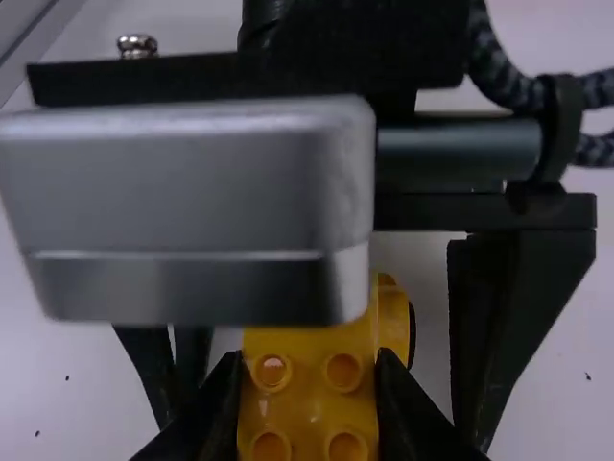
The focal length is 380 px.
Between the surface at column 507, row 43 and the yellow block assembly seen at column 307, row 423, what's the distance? 29.0 cm.
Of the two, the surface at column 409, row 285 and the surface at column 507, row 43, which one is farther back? The surface at column 507, row 43.
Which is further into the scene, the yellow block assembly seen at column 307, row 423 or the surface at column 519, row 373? The surface at column 519, row 373.
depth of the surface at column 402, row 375 7.8 cm.
